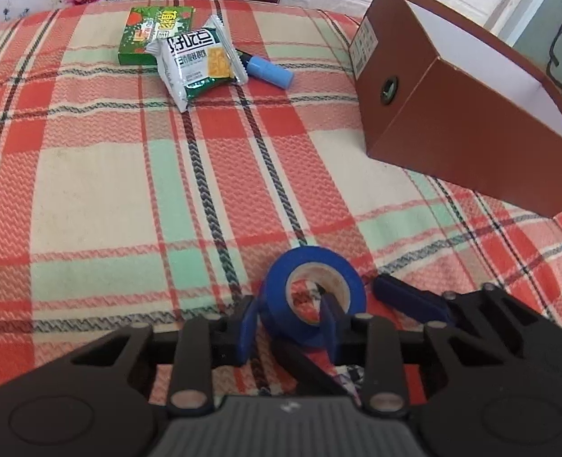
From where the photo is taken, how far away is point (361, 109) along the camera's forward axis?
28.9 cm

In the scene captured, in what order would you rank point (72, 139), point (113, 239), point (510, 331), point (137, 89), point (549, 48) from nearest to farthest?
point (510, 331), point (113, 239), point (72, 139), point (137, 89), point (549, 48)

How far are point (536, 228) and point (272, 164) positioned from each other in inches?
11.70

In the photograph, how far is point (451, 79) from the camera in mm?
186

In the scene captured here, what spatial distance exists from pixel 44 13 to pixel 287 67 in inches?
12.18

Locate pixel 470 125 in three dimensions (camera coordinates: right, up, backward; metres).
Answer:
(0.143, 0.078, -0.217)

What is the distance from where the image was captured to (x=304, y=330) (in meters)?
0.151

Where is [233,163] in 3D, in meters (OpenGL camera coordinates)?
(-0.032, 0.043, -0.222)

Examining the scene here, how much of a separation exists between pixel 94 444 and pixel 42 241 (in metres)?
0.152

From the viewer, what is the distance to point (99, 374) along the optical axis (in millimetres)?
64

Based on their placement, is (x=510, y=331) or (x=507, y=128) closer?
(x=510, y=331)

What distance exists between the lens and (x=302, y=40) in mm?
330

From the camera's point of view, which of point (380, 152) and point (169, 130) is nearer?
point (169, 130)

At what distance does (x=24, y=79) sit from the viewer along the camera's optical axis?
208 mm

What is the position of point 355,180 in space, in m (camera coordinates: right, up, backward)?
(0.055, 0.035, -0.243)

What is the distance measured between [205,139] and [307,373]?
0.167 metres

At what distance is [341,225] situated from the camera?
8.59 inches

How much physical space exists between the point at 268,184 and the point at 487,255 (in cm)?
19.0

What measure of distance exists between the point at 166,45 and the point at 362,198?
185 mm

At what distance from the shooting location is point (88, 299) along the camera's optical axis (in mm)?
148

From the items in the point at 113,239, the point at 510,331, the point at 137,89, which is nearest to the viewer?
the point at 510,331

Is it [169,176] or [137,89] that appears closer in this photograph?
[169,176]

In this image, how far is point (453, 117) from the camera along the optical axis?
0.214 m
